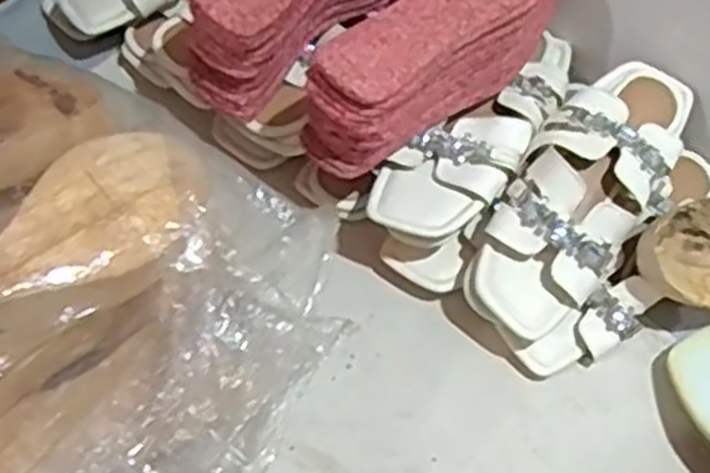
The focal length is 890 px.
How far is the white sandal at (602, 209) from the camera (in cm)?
66.2
